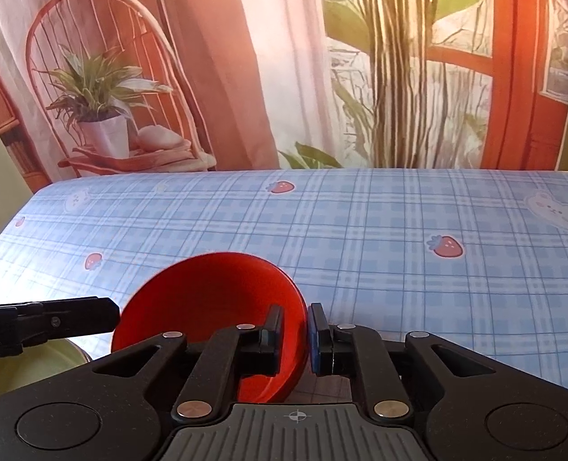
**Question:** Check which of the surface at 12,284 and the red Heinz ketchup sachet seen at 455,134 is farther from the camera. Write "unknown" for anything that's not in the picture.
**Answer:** unknown

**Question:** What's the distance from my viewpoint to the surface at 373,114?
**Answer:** 0.395 m

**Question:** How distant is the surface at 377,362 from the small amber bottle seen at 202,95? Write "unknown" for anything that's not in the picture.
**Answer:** unknown

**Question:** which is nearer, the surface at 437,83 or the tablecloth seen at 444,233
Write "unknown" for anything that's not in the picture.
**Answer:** the tablecloth seen at 444,233

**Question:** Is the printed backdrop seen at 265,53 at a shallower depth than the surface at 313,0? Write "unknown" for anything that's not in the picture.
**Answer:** no

